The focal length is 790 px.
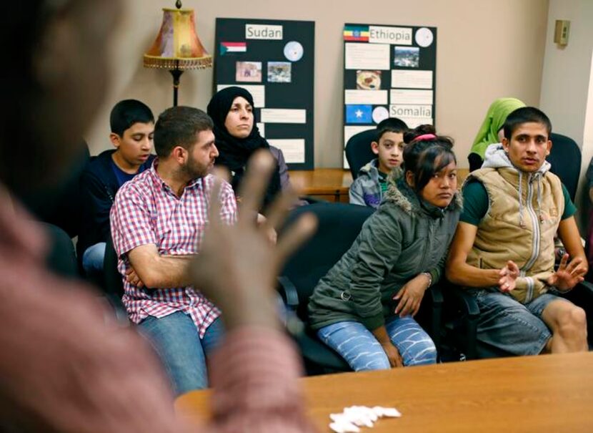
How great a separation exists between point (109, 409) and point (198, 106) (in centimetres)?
498

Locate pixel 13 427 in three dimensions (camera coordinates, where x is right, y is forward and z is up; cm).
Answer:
(-16, 45, -12)

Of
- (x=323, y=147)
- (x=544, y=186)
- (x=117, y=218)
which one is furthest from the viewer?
(x=323, y=147)

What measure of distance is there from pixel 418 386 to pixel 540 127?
181 centimetres

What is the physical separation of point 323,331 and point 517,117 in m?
1.34

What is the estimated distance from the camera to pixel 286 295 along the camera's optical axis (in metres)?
3.06

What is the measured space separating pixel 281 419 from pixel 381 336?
2.47m

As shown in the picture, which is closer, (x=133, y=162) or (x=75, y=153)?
(x=75, y=153)

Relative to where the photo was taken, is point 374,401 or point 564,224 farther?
point 564,224

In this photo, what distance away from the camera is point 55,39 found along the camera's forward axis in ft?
1.52

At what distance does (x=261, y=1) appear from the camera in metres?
5.33

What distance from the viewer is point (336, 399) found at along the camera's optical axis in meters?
2.02

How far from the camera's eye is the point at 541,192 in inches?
137

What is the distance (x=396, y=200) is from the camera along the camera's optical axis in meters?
3.10

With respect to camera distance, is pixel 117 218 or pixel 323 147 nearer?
pixel 117 218

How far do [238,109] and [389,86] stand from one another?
163cm

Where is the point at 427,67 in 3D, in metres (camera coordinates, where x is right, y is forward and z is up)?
(0.94, 5.62, 1.06)

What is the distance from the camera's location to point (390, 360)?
301cm

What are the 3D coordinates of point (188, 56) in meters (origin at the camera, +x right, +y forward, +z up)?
(-0.67, 4.85, 0.98)

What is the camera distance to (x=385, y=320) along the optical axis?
10.4ft

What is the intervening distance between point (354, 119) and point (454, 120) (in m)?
0.81

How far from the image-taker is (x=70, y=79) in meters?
0.48

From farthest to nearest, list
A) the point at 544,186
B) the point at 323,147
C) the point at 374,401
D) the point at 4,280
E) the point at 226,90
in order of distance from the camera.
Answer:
the point at 323,147 > the point at 226,90 > the point at 544,186 > the point at 374,401 > the point at 4,280
